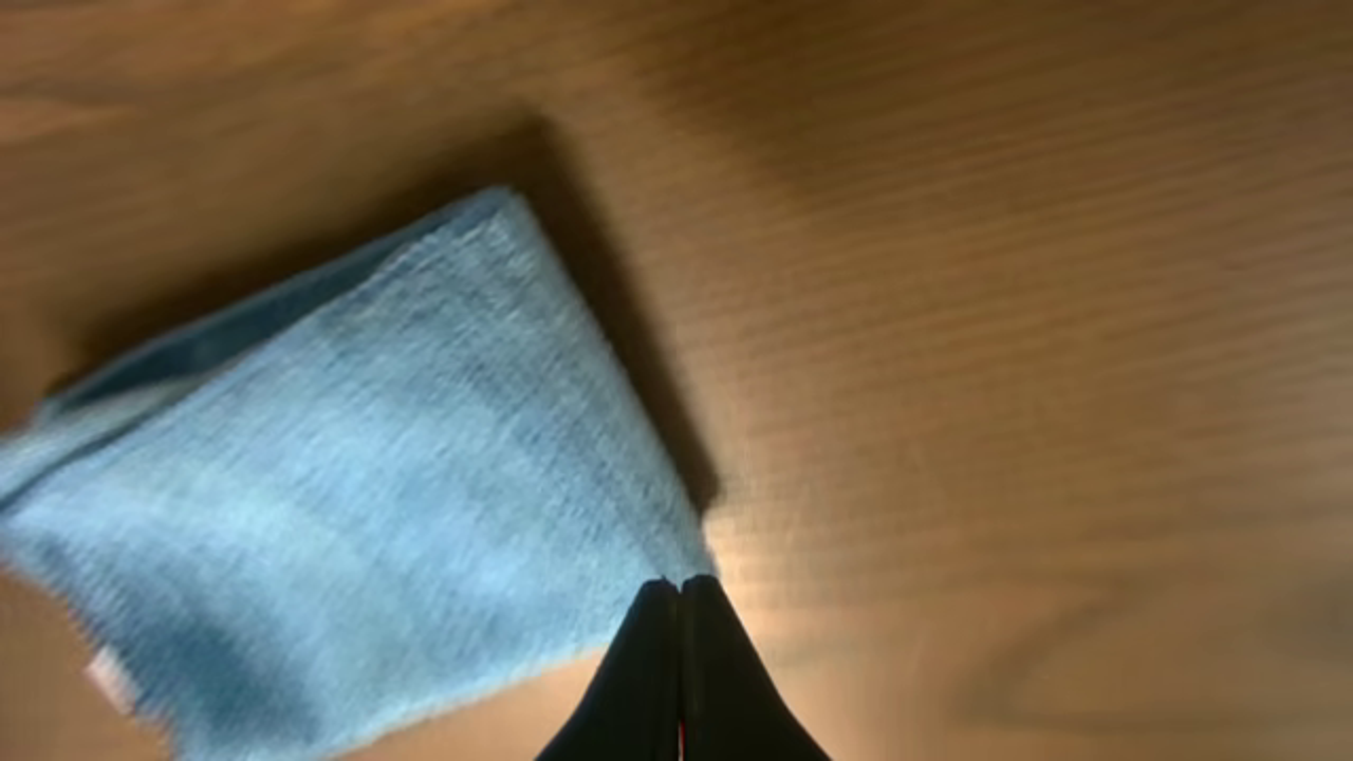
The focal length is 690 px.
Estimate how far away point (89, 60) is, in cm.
15.1
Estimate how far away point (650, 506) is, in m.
0.164
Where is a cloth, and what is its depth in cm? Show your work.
Position in the image: (345, 510)
Edge pixels: (242, 302), (427, 713)
Size in the image = √((427 − 242)² + (713 − 302)²) = 451 px
Actual size ≈ 11.7 cm
Depth = focal length × actual size / size in the image = 690 × 11.7 / 451 = 17.9 cm
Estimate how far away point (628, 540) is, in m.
0.165
